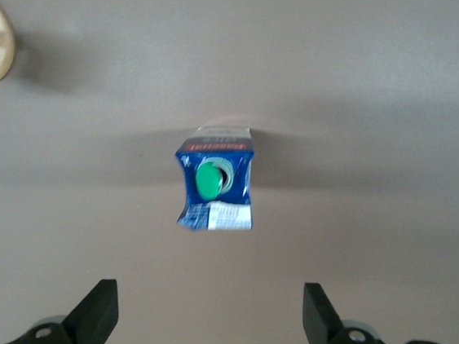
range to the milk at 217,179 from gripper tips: 0.12m
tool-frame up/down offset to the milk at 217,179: 0.05m up
